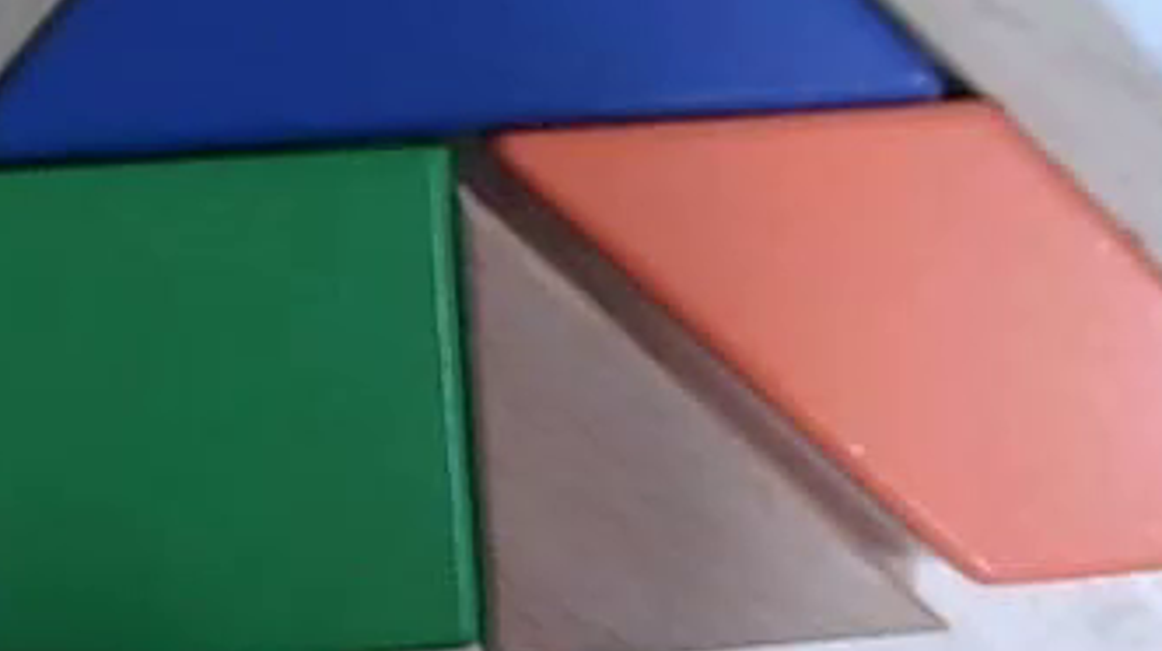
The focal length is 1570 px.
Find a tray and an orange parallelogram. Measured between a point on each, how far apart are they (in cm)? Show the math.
Tray: pixel (1146, 152), depth ≈ 11.4 cm
Orange parallelogram: pixel (971, 330), depth ≈ 11.4 cm
Gap in the image plane ≈ 1.8 cm
Depth gap = 11.4 - 11.4 = 0.0 cm
Distance = √(gap in the image plane² + depth gap²) = √(1.8² + 0.0²) = 1.8 cm
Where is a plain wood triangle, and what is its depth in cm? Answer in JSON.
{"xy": [621, 505], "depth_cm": 11.3}
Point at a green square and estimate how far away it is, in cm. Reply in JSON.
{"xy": [194, 397], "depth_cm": 10.9}
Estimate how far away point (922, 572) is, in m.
0.13
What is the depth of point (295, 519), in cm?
11.1
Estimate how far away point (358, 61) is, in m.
0.11
